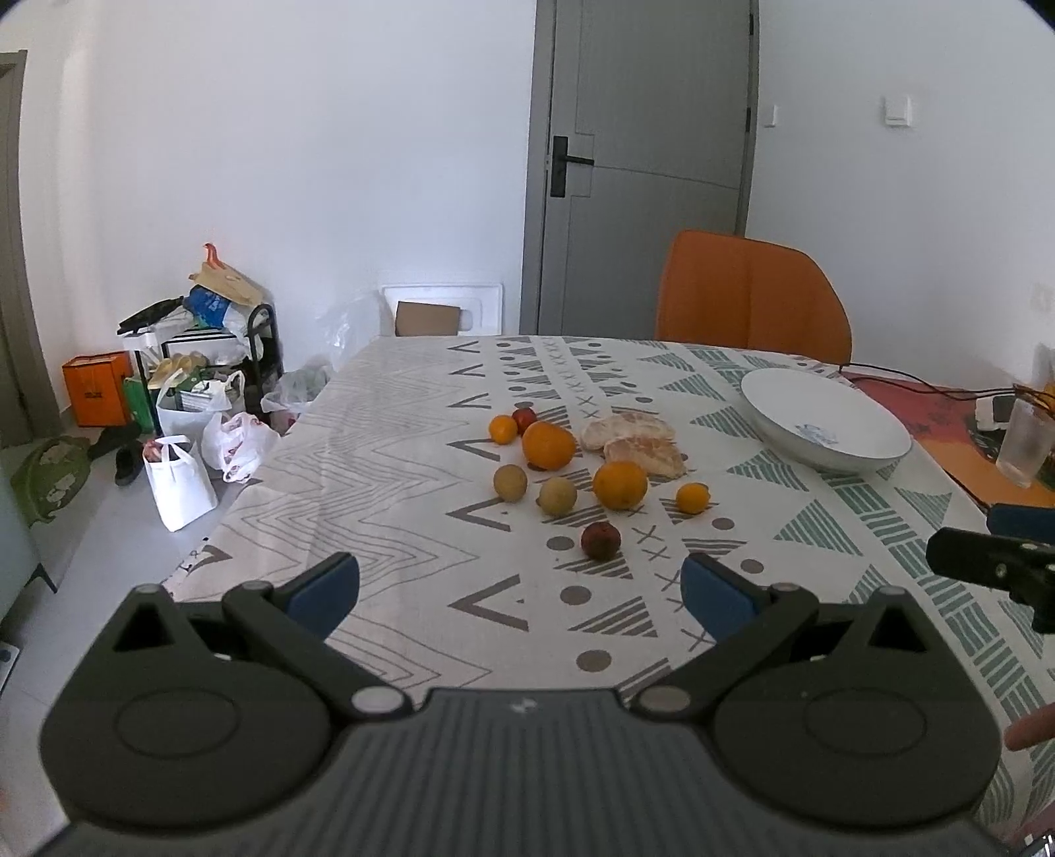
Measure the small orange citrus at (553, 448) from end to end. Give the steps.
Physical size ≈ 4.3 cm
Edges: (522, 437), (573, 455)
Size in pixels = √((573 - 522)² + (455 - 437)²) = 54 px
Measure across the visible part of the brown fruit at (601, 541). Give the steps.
Physical size ≈ 2.6 cm
Edges: (580, 541), (620, 541)
Size in pixels = 620 - 580 = 40 px
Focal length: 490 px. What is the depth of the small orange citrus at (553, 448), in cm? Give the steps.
Distance from the camera = focal length × physical size / size in pixels = 490 × 4.3 / 54 = 39.0 cm
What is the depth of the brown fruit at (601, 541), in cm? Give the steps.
Distance from the camera = focal length × physical size / size in pixels = 490 × 2.6 / 40 = 31.9 cm
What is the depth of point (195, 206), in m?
1.511
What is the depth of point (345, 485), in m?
0.360
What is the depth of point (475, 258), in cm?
174.7
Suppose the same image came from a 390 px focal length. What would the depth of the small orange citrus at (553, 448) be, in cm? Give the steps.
Distance from the camera = focal length × physical size / size in pixels = 390 × 4.3 / 54 = 31.1 cm
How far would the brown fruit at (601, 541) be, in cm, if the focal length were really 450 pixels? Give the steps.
Distance from the camera = focal length × physical size / size in pixels = 450 × 2.6 / 40 = 29.2 cm
